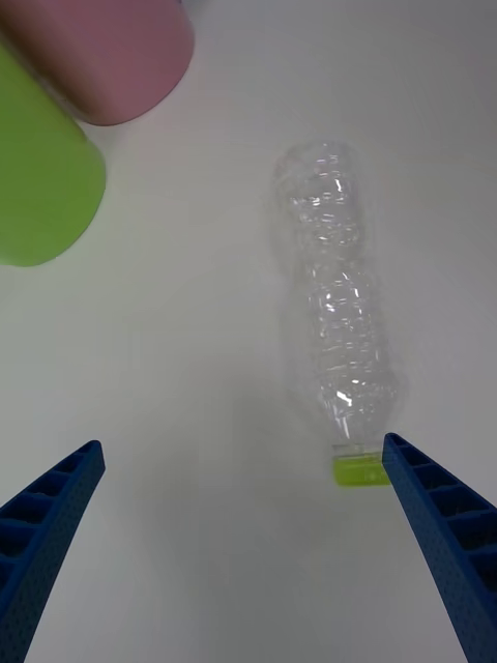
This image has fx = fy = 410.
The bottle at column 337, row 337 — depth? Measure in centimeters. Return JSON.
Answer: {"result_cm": 27}
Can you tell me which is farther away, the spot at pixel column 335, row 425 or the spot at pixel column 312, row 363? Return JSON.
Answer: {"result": "spot at pixel column 312, row 363"}
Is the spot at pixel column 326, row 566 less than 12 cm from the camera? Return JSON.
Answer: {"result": false}
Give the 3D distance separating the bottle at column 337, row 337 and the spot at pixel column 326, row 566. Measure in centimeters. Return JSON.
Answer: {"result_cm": 14}
